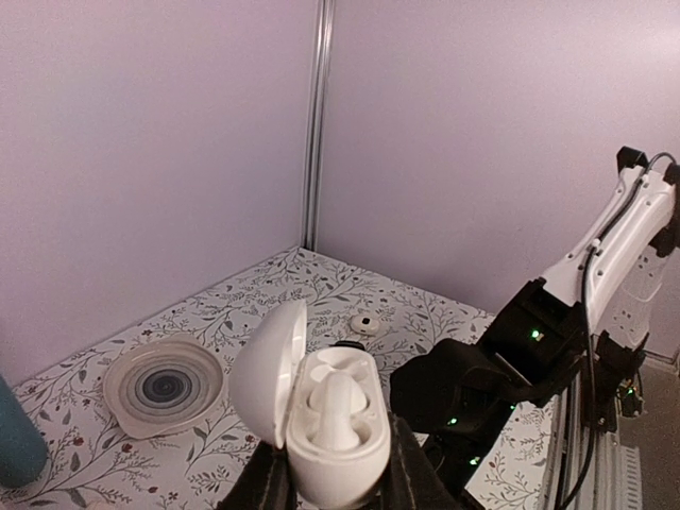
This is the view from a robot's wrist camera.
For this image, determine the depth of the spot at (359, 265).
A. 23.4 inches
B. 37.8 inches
B. 37.8 inches
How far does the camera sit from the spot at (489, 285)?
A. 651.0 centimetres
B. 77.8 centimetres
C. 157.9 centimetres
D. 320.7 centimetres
B. 77.8 centimetres
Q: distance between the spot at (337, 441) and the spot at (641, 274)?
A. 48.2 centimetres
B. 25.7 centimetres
A. 48.2 centimetres
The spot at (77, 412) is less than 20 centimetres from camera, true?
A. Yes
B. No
B. No
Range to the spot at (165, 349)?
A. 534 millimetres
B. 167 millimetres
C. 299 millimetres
A. 534 millimetres
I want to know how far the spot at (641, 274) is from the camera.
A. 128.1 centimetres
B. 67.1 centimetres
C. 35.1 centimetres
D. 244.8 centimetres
C. 35.1 centimetres
